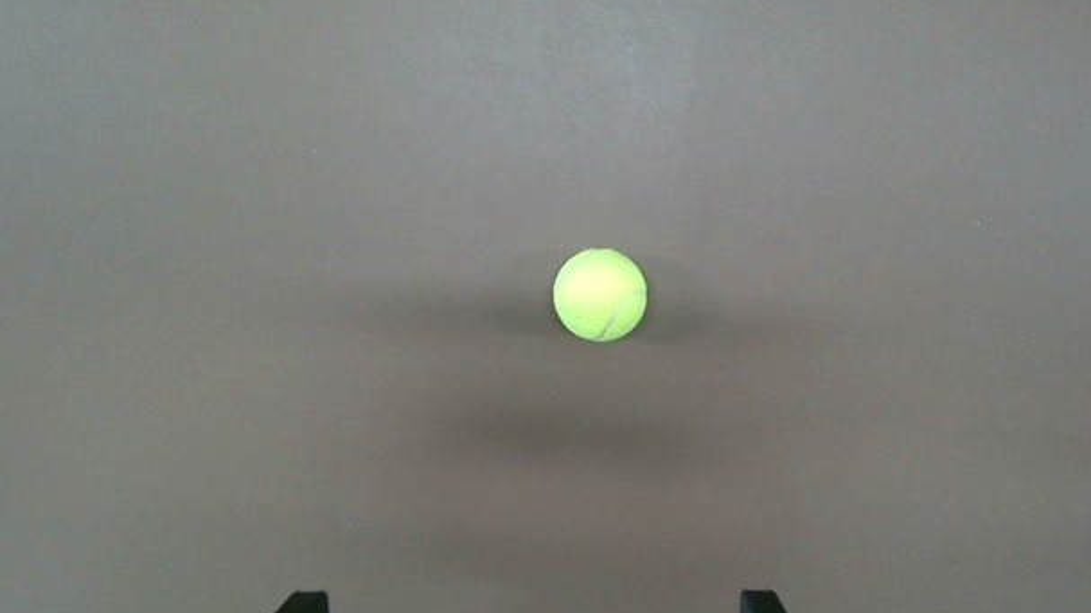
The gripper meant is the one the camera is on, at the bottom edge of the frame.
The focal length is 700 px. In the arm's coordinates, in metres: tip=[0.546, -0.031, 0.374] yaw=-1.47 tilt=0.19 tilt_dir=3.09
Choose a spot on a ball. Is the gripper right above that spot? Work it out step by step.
Ball: at (597, 293)
Going straight down, the gripper lands at: (578, 301)
Error right in the picture ≈ 0.014 m
Error up in the picture ≈ 0.006 m
Picture right, in the arm's axes = (cos(yaw), sin(yaw)) = (cos(-1.47), sin(-1.47)) = (0.101, -0.995)
Picture up, in the arm's axes = (-sin(yaw), cos(yaw)) = (0.995, 0.101)
Move = error right · picture right + error up · picture up = 0.014 · (0.101, -0.995) + 0.006 · (0.995, 0.101) = (0.007, -0.013) m
New position = tip + move = (0.546, -0.031) + (0.007, -0.013) = (0.553, -0.044) m
Length of the move = √(0.007² + (-0.013)²) = 0.015 m
Lined up (within 0.02 m)? 0.015 < 0.02, so yes
